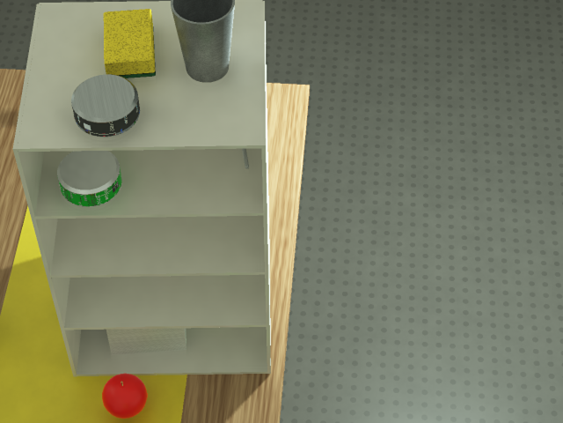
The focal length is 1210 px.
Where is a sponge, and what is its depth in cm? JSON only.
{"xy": [129, 43], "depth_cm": 160.4}
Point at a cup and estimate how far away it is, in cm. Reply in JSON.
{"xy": [206, 37], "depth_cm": 152.9}
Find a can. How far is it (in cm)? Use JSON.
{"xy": [106, 105], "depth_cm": 153.1}
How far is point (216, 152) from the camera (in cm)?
170.9
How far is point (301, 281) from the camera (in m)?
2.967
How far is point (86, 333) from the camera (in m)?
2.009
